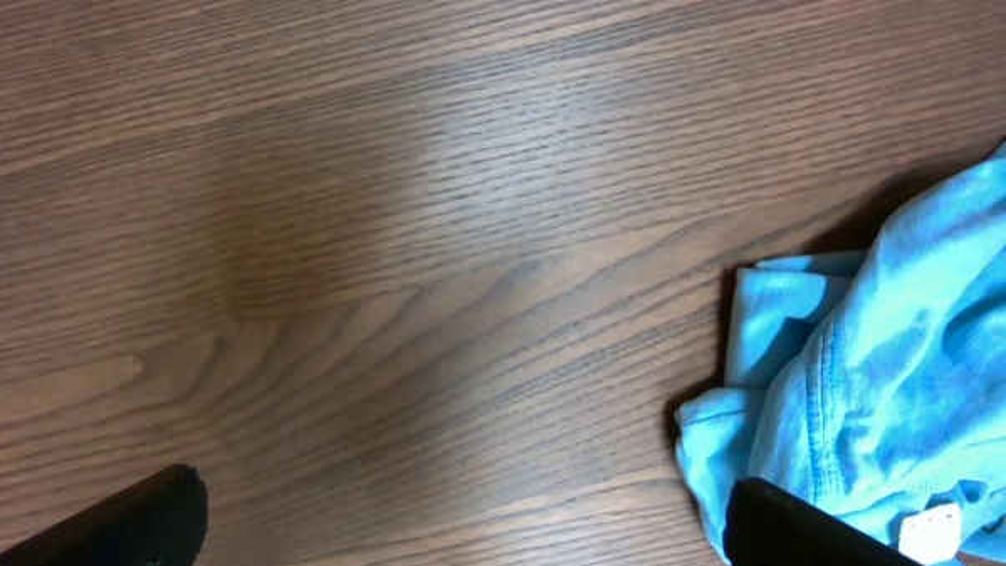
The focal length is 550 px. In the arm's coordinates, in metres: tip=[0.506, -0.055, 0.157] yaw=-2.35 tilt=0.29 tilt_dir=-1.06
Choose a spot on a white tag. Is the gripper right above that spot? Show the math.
White tag: at (929, 543)
Going straight down, the gripper lands at: (439, 315)
Offset right in the picture ≈ 0.247 m
Offset up in the picture ≈ -0.114 m
Picture right, in the arm's axes = (cos(yaw), sin(yaw)) = (cos(-2.35), sin(-2.35)) = (-0.703, -0.711)
Picture up, in the arm's axes = (-sin(yaw), cos(yaw)) = (0.711, -0.703)
Move = offset right × picture right + offset up × picture up = 0.247 × (-0.703, -0.711) + (-0.114) × (0.711, -0.703) = (-0.255, -0.095) m
New position = tip + move = (0.506, -0.055) + (-0.255, -0.095) = (0.251, -0.150) m
Length of the move = √((-0.255)² + (-0.095)²) = 0.272 m
Lined up (within 0.02 m)? 0.272 ≥ 0.02, so no
